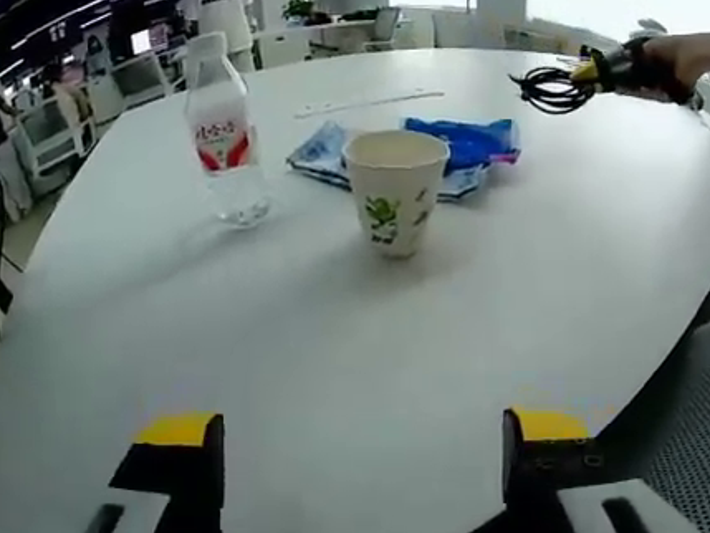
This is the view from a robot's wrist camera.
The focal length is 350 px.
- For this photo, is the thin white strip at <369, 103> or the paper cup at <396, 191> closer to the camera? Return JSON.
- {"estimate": "paper cup"}
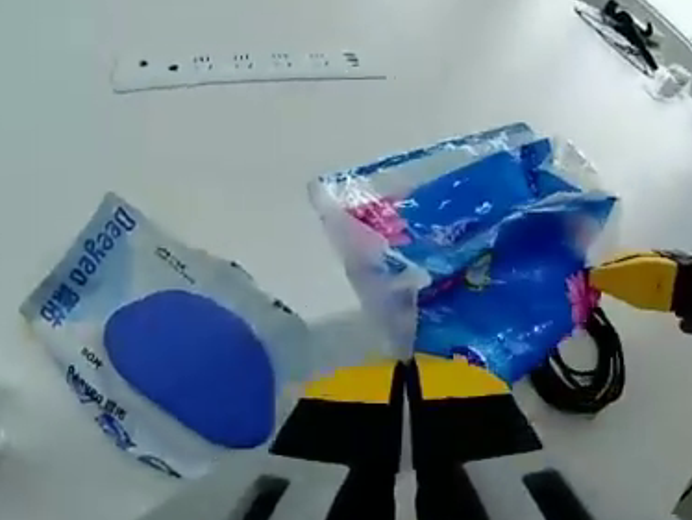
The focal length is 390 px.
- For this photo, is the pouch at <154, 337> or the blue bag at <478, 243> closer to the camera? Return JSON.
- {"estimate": "blue bag"}
